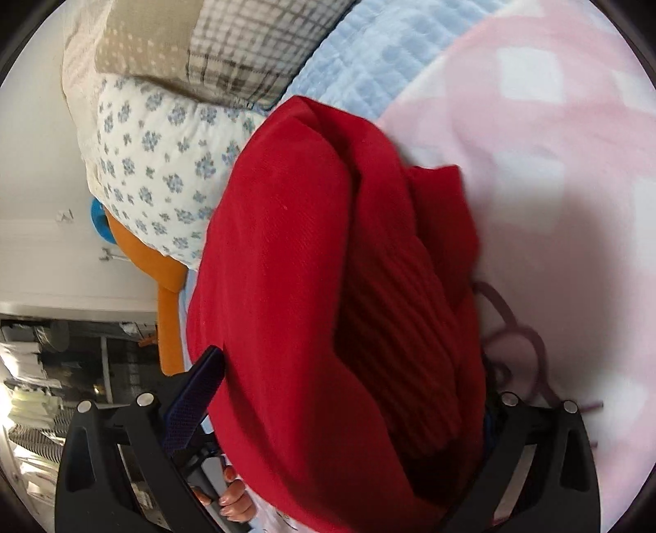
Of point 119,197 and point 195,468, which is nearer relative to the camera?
point 195,468

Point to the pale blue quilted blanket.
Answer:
(368, 52)

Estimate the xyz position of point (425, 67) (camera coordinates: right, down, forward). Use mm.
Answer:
(59, -123, 105)

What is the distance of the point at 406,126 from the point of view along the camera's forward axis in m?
0.12

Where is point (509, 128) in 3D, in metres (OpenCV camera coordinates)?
(0.076, -0.060, 0.071)

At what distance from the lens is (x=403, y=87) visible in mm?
121

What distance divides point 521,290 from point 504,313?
0.035ft

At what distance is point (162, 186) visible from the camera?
1.097 ft

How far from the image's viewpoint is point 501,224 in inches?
3.07

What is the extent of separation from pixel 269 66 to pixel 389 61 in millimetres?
198

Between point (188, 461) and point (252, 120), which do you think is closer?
point (188, 461)

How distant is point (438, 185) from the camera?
0.10m

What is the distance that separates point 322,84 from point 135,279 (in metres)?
1.42

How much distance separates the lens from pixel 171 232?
41.1 cm

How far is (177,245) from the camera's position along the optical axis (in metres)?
0.44

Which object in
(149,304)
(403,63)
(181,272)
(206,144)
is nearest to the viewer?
(403,63)

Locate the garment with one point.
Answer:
(329, 287)

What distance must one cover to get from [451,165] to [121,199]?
0.55 metres

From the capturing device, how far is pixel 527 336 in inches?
2.62
